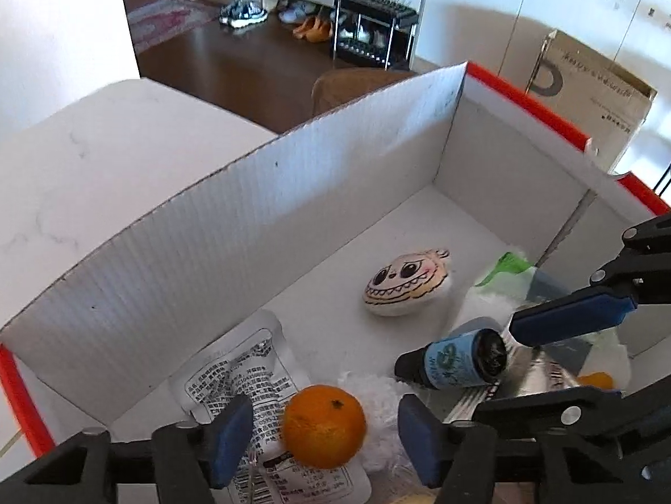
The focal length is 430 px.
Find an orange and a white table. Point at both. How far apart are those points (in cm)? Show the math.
Orange: at (325, 427), depth ≈ 16.4 cm
White table: at (19, 219), depth ≈ 27.7 cm
Gap in the image plane ≈ 27.6 cm
Depth gap = 27.7 - 16.4 = 11.3 cm
Total distance = √(gap in the image plane² + depth gap²) = √(27.6² + 11.3²) = 29.8 cm
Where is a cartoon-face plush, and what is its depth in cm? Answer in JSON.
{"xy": [408, 285], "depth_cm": 21.6}
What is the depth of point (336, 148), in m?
0.195
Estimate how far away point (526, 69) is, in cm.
138.9
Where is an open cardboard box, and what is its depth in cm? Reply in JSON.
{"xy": [229, 242], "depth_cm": 18.5}
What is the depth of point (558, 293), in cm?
19.9
